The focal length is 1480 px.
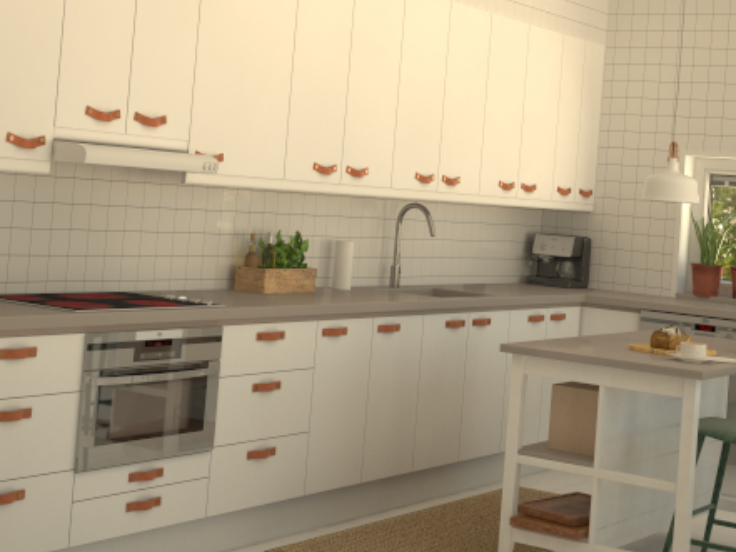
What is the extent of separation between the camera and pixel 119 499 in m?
5.08

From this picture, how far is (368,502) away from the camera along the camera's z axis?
646 cm

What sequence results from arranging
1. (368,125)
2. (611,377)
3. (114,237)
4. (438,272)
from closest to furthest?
1. (611,377)
2. (114,237)
3. (368,125)
4. (438,272)

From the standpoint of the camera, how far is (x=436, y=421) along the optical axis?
6774 millimetres

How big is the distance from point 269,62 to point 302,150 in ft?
1.41

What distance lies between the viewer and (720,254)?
8.25 meters

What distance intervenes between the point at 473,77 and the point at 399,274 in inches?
40.5

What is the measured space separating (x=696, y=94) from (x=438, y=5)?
1.97 m

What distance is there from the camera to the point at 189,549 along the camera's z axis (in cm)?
550

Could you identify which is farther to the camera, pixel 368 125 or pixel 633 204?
pixel 633 204

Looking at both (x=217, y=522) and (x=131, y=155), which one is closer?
(x=131, y=155)

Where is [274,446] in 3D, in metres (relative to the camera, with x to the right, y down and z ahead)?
(-0.36, 0.65, 5.77)

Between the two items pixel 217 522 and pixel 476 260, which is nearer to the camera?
pixel 217 522

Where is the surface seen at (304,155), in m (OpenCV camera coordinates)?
(-0.26, -0.50, 6.12)

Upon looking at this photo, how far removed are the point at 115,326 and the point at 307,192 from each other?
1.91 meters

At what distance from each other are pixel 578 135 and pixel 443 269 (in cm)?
116

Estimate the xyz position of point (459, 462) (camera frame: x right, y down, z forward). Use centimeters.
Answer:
(43, 88, 710)

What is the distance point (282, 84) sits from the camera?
595cm

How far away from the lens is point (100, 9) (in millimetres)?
5065

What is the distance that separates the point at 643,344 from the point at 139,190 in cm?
205

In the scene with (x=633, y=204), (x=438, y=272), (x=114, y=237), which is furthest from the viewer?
(x=633, y=204)

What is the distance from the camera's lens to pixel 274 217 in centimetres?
654

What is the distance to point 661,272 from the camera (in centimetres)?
826
